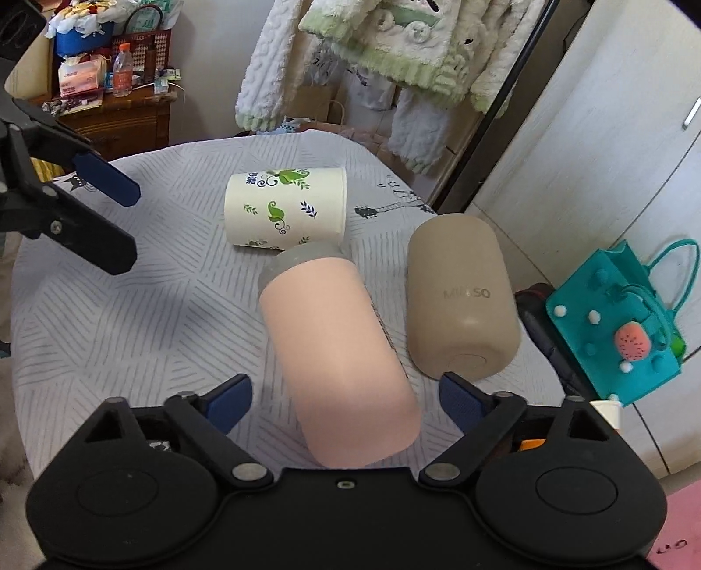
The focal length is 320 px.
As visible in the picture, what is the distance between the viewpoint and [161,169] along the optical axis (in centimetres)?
26.0

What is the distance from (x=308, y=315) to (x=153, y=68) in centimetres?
109.0

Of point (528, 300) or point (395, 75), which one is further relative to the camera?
point (528, 300)

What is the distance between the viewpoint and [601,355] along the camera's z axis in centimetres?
48.4

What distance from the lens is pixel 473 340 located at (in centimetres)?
17.8

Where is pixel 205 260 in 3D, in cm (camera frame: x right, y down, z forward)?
(-10.2, -3.2, 22.3)

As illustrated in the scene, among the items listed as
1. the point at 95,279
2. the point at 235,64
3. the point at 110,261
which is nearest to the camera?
the point at 110,261

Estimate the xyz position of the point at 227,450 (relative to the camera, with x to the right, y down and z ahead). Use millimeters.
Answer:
(-26, 32, 63)

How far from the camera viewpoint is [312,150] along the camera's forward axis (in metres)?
0.348

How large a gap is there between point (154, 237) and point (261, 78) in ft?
2.362

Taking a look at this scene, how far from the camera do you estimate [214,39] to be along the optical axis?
0.883m

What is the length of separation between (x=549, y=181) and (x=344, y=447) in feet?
2.556

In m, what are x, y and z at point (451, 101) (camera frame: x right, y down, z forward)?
(0.240, -0.457, 0.605)

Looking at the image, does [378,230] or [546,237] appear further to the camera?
[546,237]

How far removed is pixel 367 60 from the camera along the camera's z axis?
0.502 metres

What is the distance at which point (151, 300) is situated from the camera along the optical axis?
0.189 m

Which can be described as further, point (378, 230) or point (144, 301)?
point (378, 230)

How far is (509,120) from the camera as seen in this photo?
2.343 ft

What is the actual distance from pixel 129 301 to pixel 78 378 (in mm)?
62

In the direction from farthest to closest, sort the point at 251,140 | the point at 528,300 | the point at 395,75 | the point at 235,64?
1. the point at 235,64
2. the point at 528,300
3. the point at 395,75
4. the point at 251,140

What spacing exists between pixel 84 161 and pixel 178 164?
0.423 ft

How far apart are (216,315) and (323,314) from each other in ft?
0.275

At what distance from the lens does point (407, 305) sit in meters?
0.237
